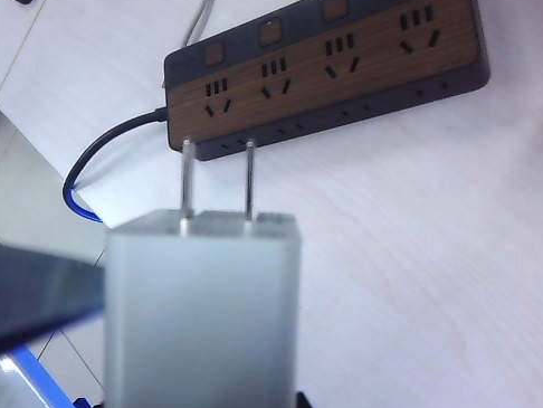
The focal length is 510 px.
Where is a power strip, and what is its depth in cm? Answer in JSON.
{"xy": [386, 41], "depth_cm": 27.0}
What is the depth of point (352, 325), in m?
0.293
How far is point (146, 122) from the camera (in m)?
0.374
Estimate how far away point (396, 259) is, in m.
0.285
